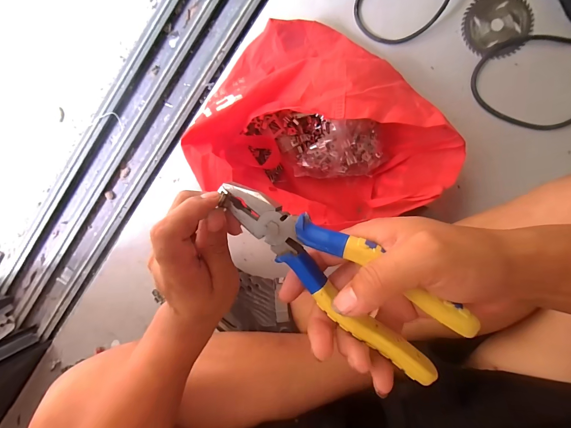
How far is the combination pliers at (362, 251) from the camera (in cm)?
20.0
